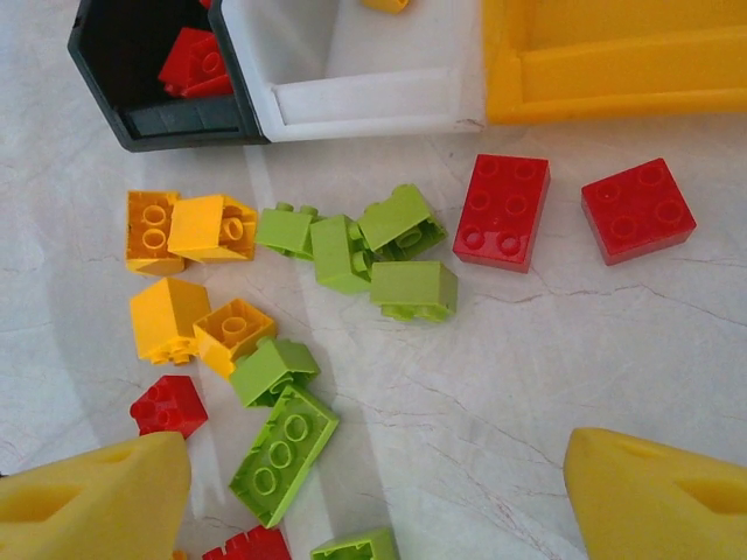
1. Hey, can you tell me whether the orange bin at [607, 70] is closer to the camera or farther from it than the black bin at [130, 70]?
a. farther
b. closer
b
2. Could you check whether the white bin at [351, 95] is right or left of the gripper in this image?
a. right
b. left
b
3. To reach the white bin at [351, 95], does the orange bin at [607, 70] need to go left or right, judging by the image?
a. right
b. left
b
